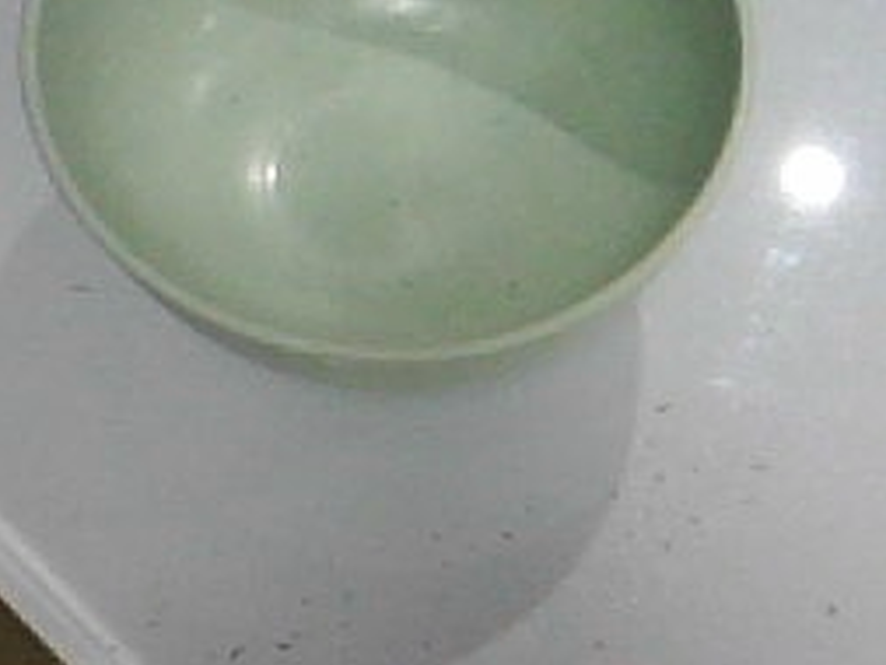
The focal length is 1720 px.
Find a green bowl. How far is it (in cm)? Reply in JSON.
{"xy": [386, 33], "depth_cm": 36.9}
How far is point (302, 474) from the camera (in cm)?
34.6
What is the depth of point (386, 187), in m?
0.36
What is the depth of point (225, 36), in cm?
35.5
